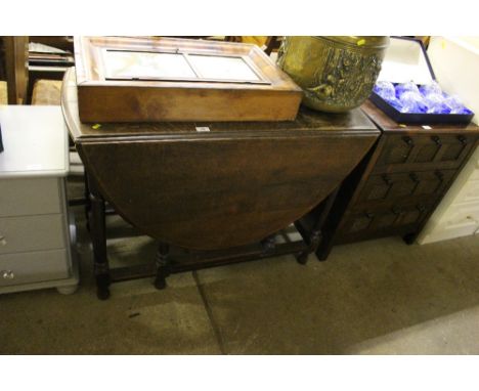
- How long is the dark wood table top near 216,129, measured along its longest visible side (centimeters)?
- ~99.4 centimeters
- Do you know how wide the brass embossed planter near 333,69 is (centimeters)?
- ~33.6 centimeters
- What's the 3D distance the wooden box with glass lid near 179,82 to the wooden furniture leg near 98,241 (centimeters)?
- ~67.1 centimeters
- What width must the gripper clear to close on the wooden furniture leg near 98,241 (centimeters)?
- ~5.1 centimeters
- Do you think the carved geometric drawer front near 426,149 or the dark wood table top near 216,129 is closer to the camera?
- the dark wood table top
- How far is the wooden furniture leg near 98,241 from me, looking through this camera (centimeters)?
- ~182.1 centimeters
